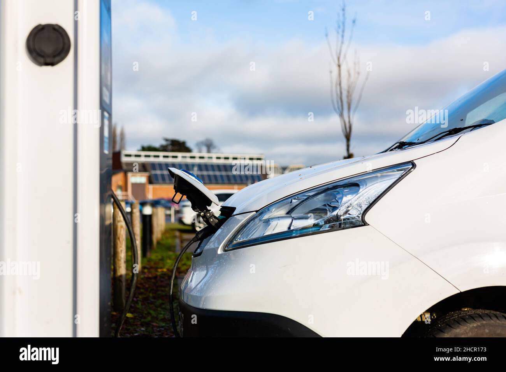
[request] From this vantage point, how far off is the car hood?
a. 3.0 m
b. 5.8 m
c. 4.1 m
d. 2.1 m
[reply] d
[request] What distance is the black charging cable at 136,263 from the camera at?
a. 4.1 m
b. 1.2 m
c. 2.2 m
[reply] c
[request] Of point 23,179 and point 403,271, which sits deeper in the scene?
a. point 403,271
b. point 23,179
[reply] a
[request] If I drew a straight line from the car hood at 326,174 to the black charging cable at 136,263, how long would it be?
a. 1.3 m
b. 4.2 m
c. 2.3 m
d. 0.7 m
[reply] d
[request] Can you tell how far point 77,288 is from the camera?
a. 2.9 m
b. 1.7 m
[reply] b
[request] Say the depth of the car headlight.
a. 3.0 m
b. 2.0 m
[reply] b
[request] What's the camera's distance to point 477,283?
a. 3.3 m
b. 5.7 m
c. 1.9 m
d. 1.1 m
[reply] c
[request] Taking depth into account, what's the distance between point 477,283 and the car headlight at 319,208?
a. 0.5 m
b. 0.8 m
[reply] a
